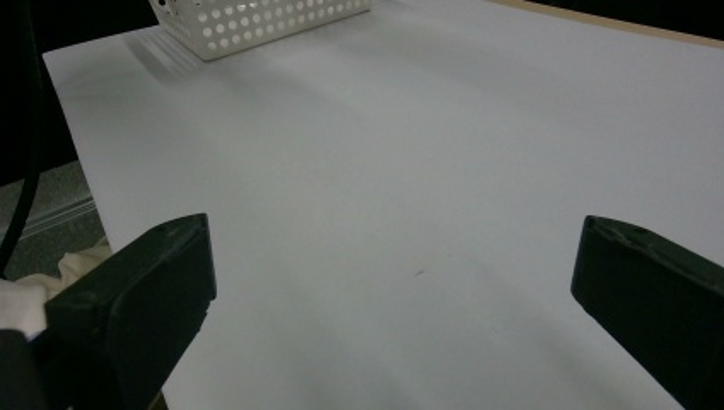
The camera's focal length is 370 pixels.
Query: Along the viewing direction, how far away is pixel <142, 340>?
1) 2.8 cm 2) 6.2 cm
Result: 2)
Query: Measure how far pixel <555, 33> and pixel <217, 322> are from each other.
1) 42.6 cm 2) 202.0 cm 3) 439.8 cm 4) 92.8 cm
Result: 1)
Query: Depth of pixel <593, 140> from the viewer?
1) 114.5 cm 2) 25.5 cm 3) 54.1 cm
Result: 2)
